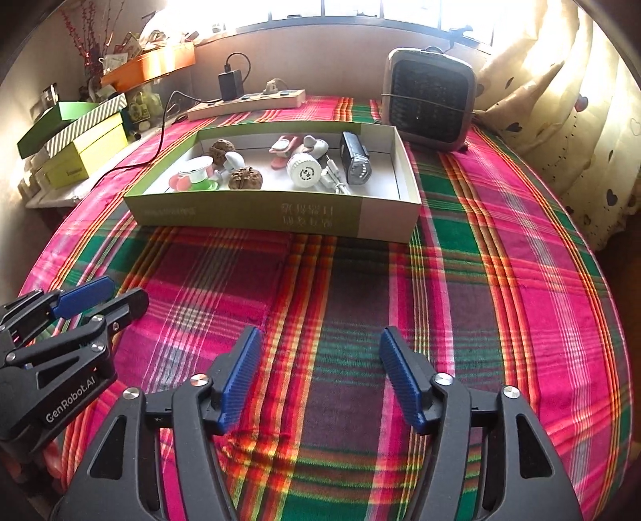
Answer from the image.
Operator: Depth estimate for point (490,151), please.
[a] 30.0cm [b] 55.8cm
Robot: a
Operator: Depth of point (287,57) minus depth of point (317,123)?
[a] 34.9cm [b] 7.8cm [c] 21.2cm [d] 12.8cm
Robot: c
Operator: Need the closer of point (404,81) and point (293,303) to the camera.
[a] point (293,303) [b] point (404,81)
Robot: a
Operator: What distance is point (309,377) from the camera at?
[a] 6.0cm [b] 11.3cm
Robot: b
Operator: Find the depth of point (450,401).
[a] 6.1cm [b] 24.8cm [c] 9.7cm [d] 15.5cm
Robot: a
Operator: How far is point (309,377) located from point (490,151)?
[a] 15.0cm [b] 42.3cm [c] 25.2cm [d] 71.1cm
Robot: b
